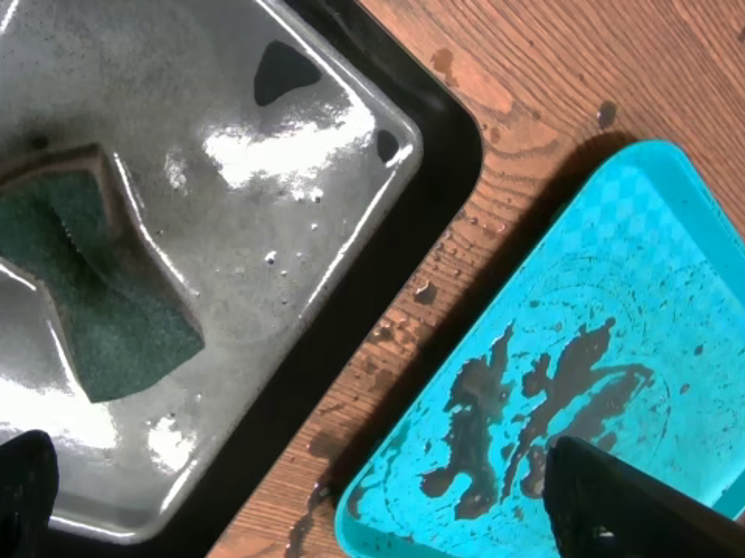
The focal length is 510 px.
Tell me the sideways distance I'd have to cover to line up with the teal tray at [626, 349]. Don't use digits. twenty-two centimetres right
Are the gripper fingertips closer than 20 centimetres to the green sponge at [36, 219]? yes
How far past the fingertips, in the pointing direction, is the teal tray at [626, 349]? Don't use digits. twenty-one centimetres
